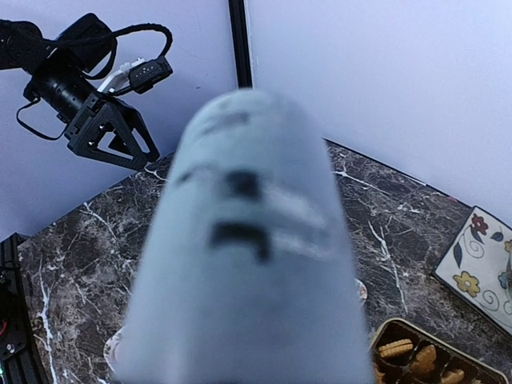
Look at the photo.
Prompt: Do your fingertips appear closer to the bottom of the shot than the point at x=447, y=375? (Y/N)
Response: N

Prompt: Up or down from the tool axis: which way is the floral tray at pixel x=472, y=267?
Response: down

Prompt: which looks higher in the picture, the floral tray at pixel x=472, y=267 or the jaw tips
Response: the floral tray at pixel x=472, y=267

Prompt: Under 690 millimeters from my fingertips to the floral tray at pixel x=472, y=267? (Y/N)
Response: Y

